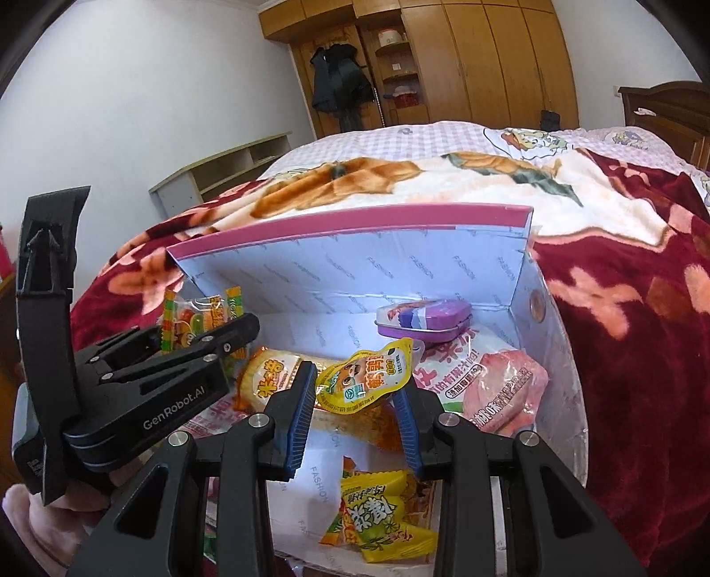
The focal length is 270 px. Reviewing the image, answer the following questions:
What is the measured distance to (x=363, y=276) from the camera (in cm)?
18.4

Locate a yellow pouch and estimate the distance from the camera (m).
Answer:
[368, 377], 0.103 m

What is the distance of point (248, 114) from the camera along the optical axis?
1.89 metres

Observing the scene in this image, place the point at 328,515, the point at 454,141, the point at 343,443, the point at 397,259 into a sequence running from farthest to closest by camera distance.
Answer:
1. the point at 454,141
2. the point at 397,259
3. the point at 343,443
4. the point at 328,515

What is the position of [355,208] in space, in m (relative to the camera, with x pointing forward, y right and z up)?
(0.145, 0.000, 0.049)

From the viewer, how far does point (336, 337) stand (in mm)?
200

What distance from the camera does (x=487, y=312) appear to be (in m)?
0.18

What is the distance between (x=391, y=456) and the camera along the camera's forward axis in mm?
130

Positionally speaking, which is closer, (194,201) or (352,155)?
(352,155)

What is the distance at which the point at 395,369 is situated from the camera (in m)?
0.10

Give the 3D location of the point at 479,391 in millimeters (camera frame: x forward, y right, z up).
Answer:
(112, 57, -43)

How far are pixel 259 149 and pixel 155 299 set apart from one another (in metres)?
1.77

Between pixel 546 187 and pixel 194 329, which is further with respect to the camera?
pixel 546 187

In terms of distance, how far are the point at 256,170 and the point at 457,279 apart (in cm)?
187.1

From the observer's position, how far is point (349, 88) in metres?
2.35

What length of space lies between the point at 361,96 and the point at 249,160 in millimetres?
1825

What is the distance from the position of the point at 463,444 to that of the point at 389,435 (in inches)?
2.86

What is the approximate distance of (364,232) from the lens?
6.06 inches
